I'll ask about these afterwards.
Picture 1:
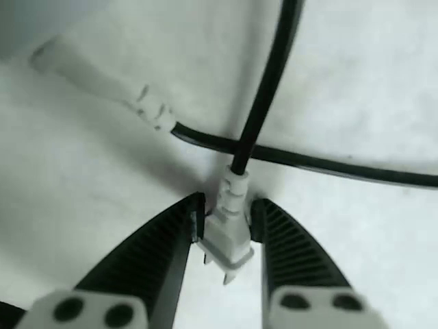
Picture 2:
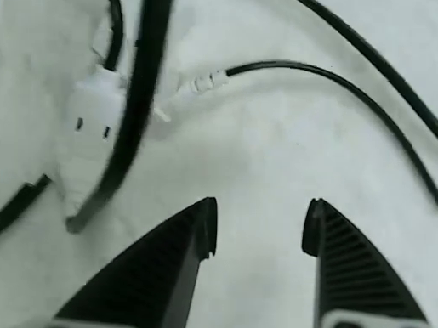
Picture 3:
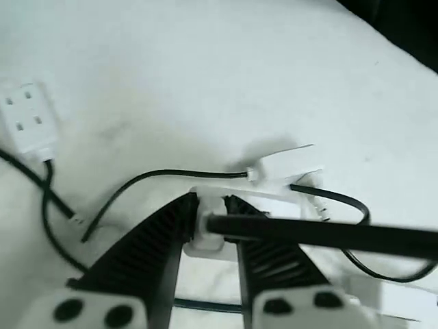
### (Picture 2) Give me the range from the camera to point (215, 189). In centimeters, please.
19.5 cm

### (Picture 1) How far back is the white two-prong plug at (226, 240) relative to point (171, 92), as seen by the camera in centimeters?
2.6 cm

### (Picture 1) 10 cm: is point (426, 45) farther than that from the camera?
no

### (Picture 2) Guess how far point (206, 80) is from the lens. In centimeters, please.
19.3 cm

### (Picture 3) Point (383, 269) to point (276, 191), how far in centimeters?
9.9 cm

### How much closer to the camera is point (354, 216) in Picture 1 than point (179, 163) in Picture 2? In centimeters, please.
7.8 cm

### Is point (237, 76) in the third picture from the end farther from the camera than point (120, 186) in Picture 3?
no

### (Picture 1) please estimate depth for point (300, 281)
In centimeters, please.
8.6 cm

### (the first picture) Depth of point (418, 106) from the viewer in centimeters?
8.9 cm

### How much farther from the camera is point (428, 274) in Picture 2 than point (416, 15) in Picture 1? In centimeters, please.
10.2 cm

